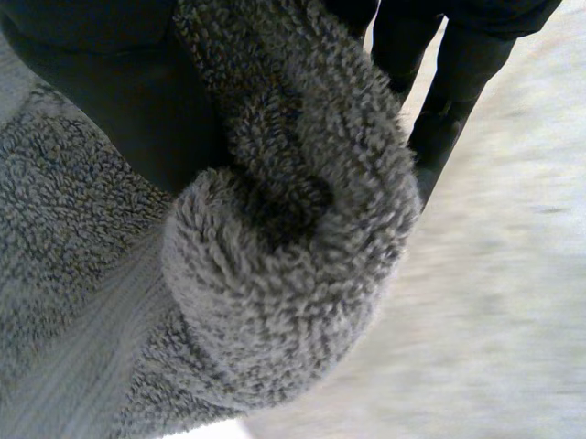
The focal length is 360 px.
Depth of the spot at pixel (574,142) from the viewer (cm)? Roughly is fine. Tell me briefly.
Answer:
Looking through the camera, the spot at pixel (574,142) is about 58 centimetres away.
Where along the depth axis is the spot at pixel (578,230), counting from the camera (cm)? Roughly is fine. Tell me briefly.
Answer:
From the viewpoint of this photo, the spot at pixel (578,230) is 53 centimetres away.
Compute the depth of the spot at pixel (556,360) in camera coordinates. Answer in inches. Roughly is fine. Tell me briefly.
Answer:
The spot at pixel (556,360) is at a depth of 19 inches.
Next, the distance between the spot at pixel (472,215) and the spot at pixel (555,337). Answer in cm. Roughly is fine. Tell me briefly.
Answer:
Going straight from the spot at pixel (472,215) to the spot at pixel (555,337) covers 20 centimetres.
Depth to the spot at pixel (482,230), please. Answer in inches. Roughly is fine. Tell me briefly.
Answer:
The camera sees the spot at pixel (482,230) at a depth of 22 inches.
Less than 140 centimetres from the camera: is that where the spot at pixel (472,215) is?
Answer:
yes
